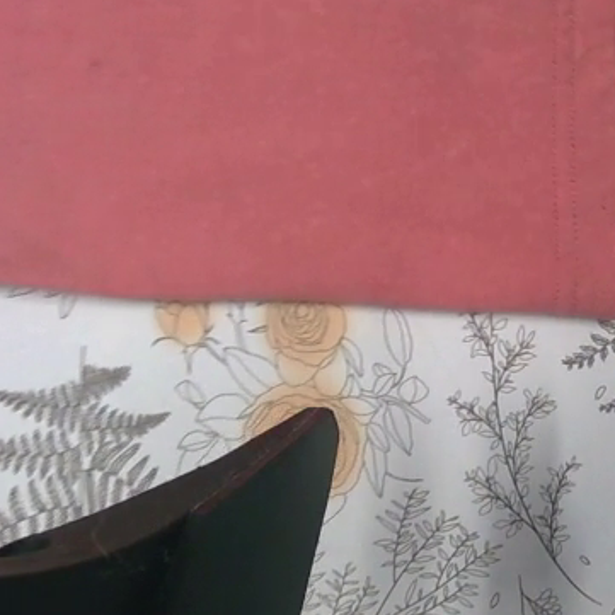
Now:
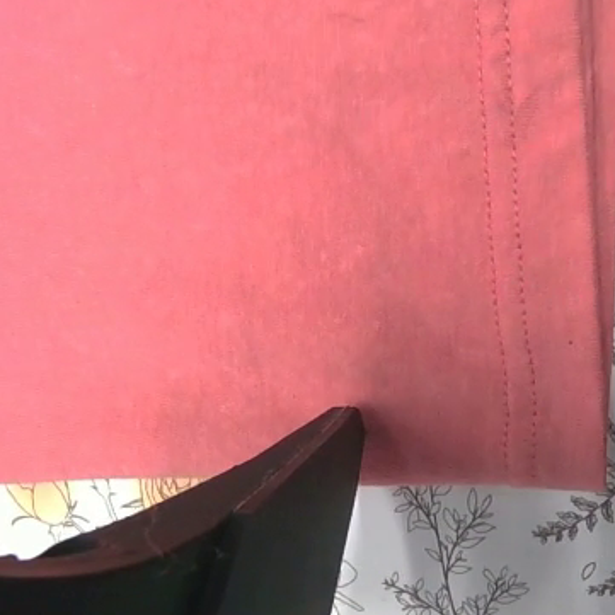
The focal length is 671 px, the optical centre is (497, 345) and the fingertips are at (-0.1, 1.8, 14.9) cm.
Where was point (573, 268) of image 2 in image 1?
[606, 161]
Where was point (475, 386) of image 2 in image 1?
[536, 239]
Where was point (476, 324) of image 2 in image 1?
[540, 195]
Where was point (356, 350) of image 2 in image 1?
[454, 211]
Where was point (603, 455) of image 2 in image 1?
out of view
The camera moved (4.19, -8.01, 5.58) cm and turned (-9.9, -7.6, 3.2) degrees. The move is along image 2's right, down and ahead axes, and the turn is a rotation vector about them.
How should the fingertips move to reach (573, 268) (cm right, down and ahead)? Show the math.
In image 1: (606, 161)
Lens distortion: small
Without the rotation = (606, 161) rotated by (9.9, 7.6, -3.2) degrees = (696, 11)
Parallax in y = 11 − 268 = -257 px
Pixels from centre = 11 − 345 = -334 px
Depth = (focal length × move down − pixels from centre × move ahead) / parallax = (671 × (-8.01) − (-334) × 5.58) / (-257) = (-5374.71 − (-1863.72)) / (-257) = -3510.99 / (-257) = 13.7 cm
Right of the camera = (x − centre x) × depth / focal length = (573 − 497) × 13.7 / 671 = 1.6 cm
Down from the camera = (y − centre y) × depth / focal length = (268 − 345) × 13.7 / 671 = -1.6 cm
From the fingertips = (right, down, depth) − fingertips = (1.6, -1.6, 13.7) − (-0.1, 1.8, 14.9) = (1.7, -3.4, -1.2) cm
If I closed now, would that point be between the fingertips? no
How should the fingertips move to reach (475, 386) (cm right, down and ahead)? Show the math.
In image 1: (536, 239)
Lens distortion: small
Without the rotation = (536, 239) rotated by (9.9, 7.6, -3.2) degrees = (621, 108)
Parallax in y = 108 − 386 = -278 px
Pixels from centre = 108 − 345 = -237 px
Depth = (focal length × move down − pixels from centre × move ahead) / parallax = (671 × (-8.01) − (-237) × 5.58) / (-278) = (-5374.71 − (-1322.46)) / (-278) = -4052.25 / (-278) = 14.6 cm
Right of the camera = (x − centre x) × depth / focal length = (475 − 497) × 14.6 / 671 = -0.5 cm
Down from the camera = (y − centre y) × depth / focal length = (386 − 345) × 14.6 / 671 = 0.9 cm
From the fingertips = (right, down, depth) − fingertips = (-0.5, 0.9, 14.6) − (-0.1, 1.8, 14.9) = (-0.4, -0.9, -0.3) cm
If I closed now, would that point be between the fingertips? yes
